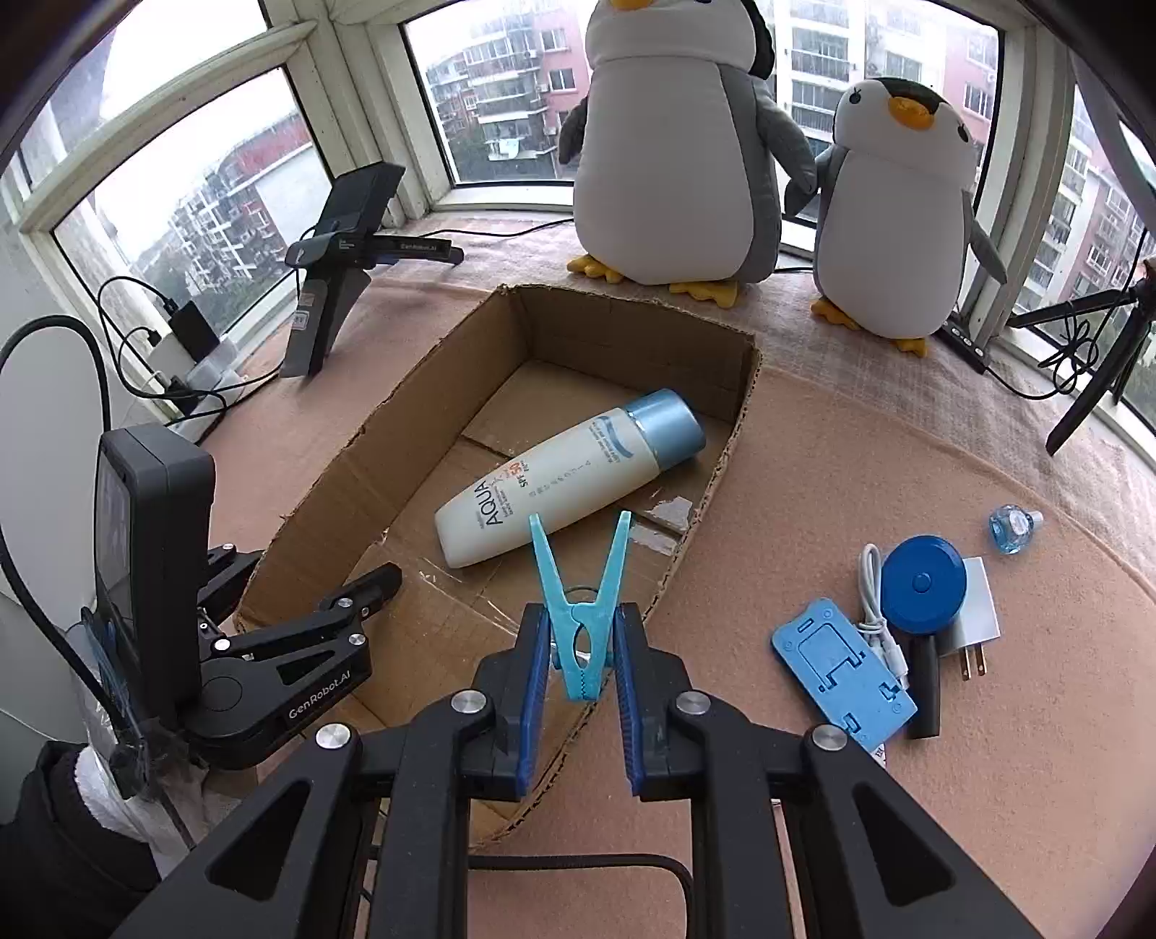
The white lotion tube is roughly 4.3 centimeters across.
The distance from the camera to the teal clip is 11.8 centimeters.
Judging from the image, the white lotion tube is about 14.0 centimeters long.
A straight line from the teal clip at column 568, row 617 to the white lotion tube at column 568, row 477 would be 10.2 centimeters long.
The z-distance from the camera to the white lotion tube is 21.1 centimeters.
